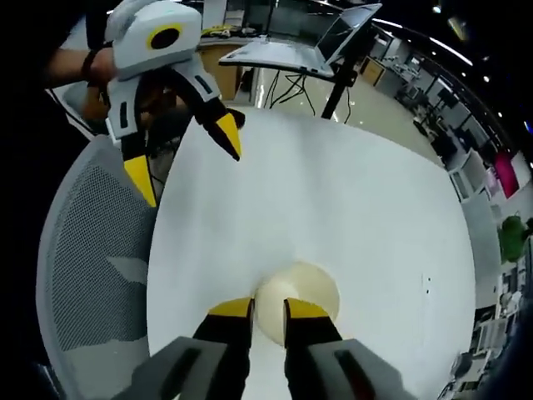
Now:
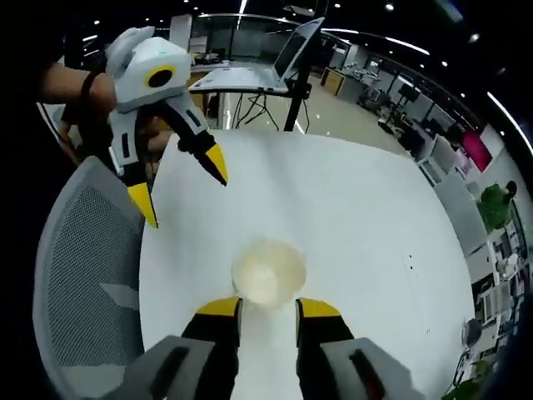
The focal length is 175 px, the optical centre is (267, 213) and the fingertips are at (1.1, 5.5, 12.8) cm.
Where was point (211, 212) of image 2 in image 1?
[231, 200]
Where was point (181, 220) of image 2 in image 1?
[197, 204]
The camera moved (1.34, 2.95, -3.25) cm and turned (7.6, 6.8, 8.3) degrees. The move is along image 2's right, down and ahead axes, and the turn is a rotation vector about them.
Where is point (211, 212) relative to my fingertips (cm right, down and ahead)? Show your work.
Match in image 1: (231, 200)
Lens distortion: small
Without the rotation = (231, 200) rotated by (-7.6, -6.8, -8.3) degrees = (209, 230)
Parallax in y = 230 - 212 = 18 px
Pixels from centre = 230 - 213 = 17 px
Depth = (focal length * move down - pixels from centre * move ahead) / parallax = (175 * 2.95 - 17 * (-3.25)) / 18 = (516.25 - (-55.25)) / 18 = 571.5 / 18 = 31.8 cm
Right of the camera ≈ -10.3 cm
Down from the camera ≈ -0.2 cm
Offset = (right, down, depth) - fingertips = (-10.3, -0.2, 31.8) - (1.1, 5.5, 12.8) = (-11.4, -5.7, 19.0) cm
Would the fingertips close on that exact spot? no
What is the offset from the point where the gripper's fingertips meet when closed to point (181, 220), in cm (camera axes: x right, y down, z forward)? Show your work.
Match in image 1: (197, 204)
Lens distortion: small
Without the rotation = (197, 204) rotated by (-7.6, -6.8, -8.3) degrees = (172, 240)
Parallax in y = 240 - 220 = 20 px
Pixels from centre = 240 - 213 = 27 px
Depth = (focal length * move down - pixels from centre * move ahead) / parallax = (175 * 2.95 - 27 * (-3.25)) / 20 = (516.25 - (-87.75)) / 20 = 604 / 20 = 30.2 cm
Right of the camera ≈ -16.0 cm
Down from the camera ≈ 1.2 cm
Offset = (right, down, depth) - fingertips = (-16.0, 1.2, 30.2) - (1.1, 5.5, 12.8) = (-17.1, -4.3, 17.4) cm
Would the fingertips close on that exact spot? no
